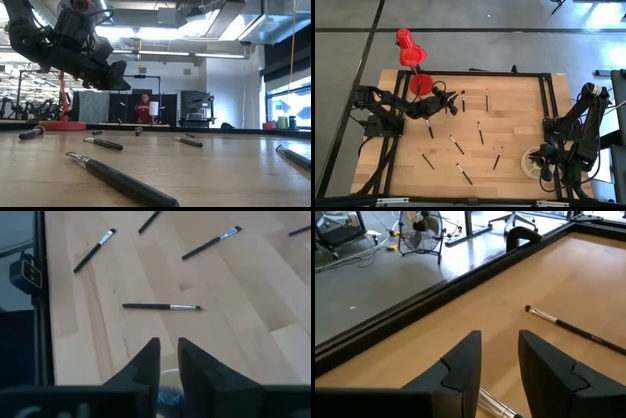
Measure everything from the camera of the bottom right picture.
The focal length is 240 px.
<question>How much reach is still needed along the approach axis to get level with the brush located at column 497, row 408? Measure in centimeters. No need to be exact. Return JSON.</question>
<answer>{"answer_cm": 7}</answer>
